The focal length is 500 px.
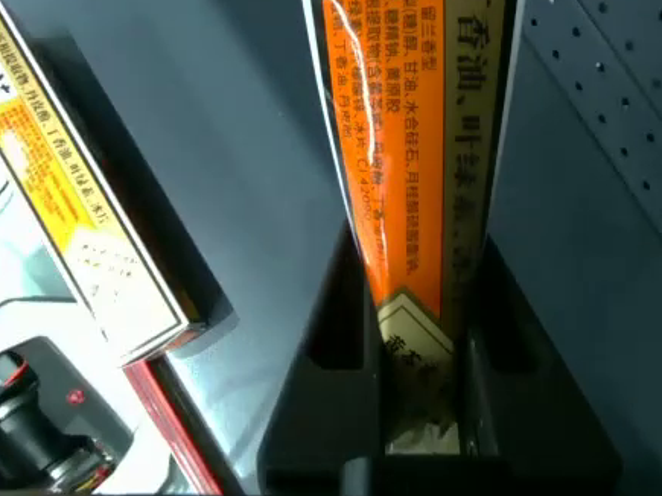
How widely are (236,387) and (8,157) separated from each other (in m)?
0.157

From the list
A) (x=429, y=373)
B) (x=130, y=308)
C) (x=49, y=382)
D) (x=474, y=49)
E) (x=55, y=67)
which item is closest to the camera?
(x=474, y=49)

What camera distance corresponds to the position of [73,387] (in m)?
0.943

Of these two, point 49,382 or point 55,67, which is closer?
point 55,67

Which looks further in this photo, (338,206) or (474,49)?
(338,206)

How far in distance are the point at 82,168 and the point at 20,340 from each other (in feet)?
2.834

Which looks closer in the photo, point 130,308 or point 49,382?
point 130,308

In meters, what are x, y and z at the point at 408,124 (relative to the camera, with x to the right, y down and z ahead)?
(0.011, -0.018, 0.071)

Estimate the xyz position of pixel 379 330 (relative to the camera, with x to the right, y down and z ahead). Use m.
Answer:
(0.009, 0.014, 0.087)

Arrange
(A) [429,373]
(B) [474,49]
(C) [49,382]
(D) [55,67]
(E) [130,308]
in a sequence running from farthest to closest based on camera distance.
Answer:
(C) [49,382] → (D) [55,67] → (E) [130,308] → (A) [429,373] → (B) [474,49]

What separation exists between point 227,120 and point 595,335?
0.826 feet

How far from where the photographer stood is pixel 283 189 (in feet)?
0.953

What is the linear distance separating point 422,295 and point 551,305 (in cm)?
23.6

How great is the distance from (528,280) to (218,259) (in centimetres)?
18.0

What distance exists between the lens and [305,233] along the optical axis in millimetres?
289

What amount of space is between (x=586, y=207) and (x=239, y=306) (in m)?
0.214

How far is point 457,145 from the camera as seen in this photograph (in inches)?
2.90

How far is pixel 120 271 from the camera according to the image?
0.772 ft

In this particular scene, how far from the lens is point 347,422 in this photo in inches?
2.79

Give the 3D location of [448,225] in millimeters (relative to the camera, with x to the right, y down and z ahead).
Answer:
(19, -4, 79)

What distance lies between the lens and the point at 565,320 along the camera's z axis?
11.31 inches

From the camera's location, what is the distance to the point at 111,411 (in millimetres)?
939

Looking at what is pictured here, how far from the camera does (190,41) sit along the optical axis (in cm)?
29.6
